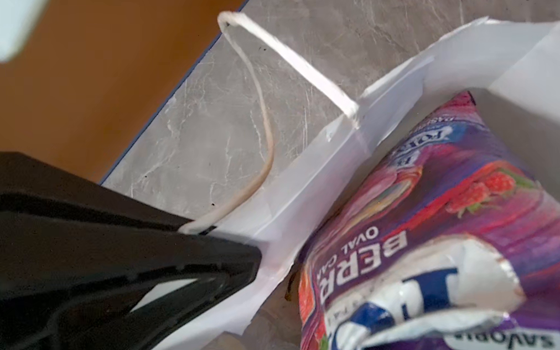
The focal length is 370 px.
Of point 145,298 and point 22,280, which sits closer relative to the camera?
point 22,280

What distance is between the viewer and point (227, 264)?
0.432ft

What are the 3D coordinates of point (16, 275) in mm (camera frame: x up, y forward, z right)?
(-20, 90, -55)

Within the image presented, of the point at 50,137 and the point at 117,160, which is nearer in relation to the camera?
the point at 50,137

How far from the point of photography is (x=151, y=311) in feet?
0.436

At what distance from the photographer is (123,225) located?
121 mm

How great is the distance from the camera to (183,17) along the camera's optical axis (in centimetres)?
58.4

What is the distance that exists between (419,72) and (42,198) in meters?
0.115

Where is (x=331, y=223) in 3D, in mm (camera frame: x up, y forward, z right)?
(-16, 135, 20)

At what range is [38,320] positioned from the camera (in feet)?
0.313

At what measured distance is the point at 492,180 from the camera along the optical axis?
3.80 inches

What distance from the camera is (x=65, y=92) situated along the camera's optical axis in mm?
531

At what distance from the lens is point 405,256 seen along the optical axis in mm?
93

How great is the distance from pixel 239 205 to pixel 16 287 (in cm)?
6.7

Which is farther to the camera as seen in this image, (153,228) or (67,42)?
(67,42)

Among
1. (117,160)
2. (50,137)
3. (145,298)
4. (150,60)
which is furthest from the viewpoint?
(117,160)

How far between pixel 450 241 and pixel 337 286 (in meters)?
0.033

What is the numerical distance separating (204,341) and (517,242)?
12.9 centimetres

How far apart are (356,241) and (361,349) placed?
0.033 m

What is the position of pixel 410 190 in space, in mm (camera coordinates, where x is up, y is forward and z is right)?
(-4, 111, 41)

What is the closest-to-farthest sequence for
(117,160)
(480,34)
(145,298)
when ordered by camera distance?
(480,34), (145,298), (117,160)

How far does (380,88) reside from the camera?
11.7 cm

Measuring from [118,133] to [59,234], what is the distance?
535 mm
